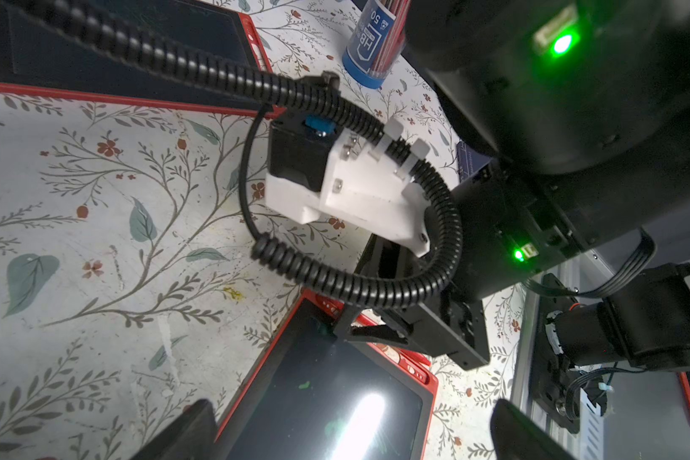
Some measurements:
Distance from the claw tips to the red tablet at (x=322, y=437) is estimated at 5 inches.
The lateral offset of the floral table cover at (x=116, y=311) from the gripper fingertips is 5 inches to the left.
Along the gripper's pointing direction, the floral table cover lies ahead of the fingertips by 3 inches.
